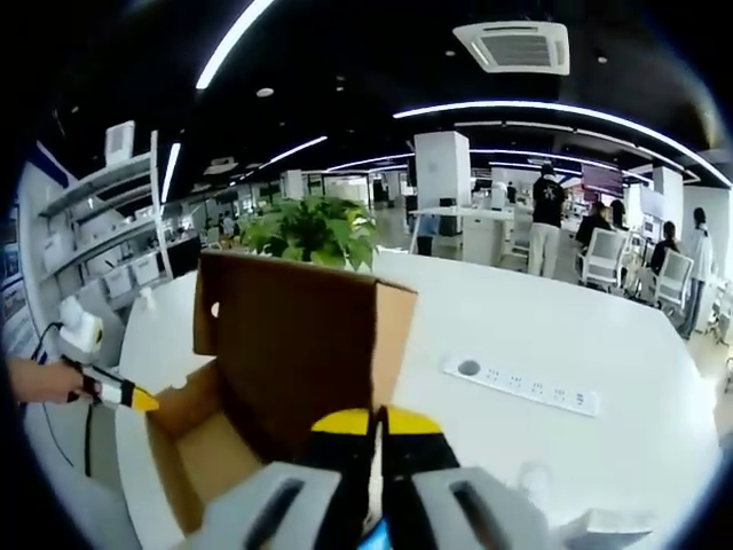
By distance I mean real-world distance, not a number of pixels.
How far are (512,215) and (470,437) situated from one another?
3.04 m

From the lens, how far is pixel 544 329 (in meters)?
0.45

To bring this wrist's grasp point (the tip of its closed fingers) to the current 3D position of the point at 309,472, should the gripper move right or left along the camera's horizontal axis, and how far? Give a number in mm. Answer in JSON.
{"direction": "left", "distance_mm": 31}

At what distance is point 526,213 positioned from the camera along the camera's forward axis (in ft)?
7.83

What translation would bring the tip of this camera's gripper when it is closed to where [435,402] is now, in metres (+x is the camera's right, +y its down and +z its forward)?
(0.075, 0.103, 0.196)

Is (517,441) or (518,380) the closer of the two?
(517,441)

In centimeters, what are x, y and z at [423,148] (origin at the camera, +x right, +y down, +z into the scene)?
(108.2, -345.1, 483.8)

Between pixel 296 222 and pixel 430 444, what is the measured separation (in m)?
0.55

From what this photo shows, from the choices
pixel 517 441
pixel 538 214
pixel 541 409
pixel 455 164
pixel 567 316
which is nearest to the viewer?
pixel 517 441

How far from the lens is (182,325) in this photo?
22.68 inches

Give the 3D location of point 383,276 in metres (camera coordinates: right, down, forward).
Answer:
(0.021, -0.064, 0.828)

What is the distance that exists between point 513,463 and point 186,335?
790mm

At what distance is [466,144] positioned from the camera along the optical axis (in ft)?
15.66

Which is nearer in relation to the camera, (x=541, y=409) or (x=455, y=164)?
(x=541, y=409)

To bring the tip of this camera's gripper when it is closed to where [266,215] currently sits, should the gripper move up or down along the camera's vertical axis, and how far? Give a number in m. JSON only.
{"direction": "up", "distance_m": 0.237}

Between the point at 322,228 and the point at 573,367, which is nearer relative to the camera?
the point at 573,367

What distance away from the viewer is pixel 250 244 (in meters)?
0.56

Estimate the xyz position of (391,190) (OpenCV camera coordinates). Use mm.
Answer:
(365, -2715, 5848)

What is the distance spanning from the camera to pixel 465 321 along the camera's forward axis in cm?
52.3

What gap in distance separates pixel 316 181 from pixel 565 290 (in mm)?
6222

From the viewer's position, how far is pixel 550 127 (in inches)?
116.99

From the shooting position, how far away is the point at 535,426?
24.5 centimetres

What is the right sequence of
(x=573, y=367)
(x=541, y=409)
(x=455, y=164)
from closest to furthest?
(x=541, y=409) < (x=573, y=367) < (x=455, y=164)

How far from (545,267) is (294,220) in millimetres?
2600

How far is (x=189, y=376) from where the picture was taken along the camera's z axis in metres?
0.26

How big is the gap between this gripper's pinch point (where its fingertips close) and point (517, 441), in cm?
24.2

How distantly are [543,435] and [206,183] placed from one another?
7.33 metres
